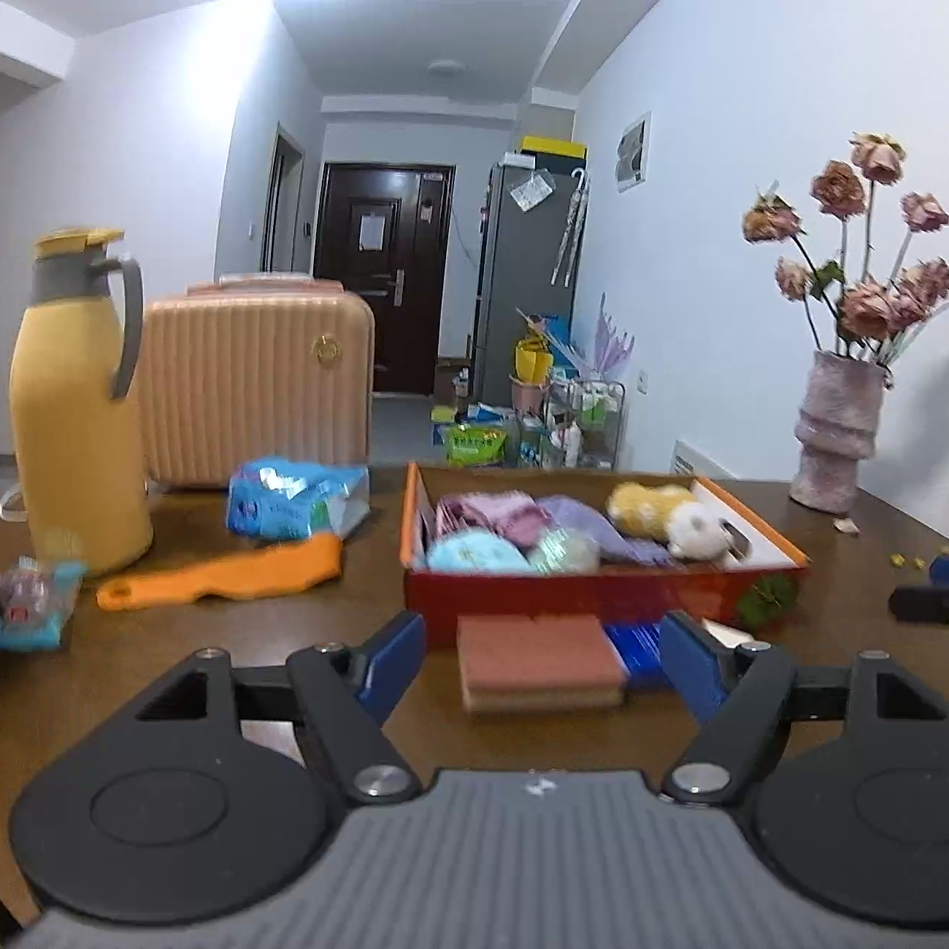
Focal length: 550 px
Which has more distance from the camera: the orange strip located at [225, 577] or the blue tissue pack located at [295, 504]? The blue tissue pack.
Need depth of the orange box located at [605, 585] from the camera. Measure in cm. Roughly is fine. About 38 centimetres.
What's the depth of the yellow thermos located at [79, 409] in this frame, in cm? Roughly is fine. About 34 centimetres.
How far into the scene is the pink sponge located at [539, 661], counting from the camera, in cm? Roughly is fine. About 34 centimetres.
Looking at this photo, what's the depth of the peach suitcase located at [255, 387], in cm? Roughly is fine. About 56 centimetres.
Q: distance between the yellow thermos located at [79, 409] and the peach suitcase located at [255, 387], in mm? About 234 millimetres.
